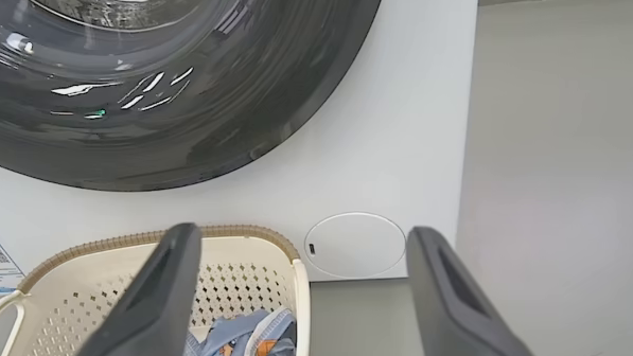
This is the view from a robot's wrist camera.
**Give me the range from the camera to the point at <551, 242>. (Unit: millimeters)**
630

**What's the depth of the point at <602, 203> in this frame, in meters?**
0.666

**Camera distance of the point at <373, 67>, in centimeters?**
41.8

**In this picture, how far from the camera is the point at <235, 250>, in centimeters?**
52.9

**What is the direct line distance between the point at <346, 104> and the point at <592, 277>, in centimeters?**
35.2

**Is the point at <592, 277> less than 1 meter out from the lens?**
Yes

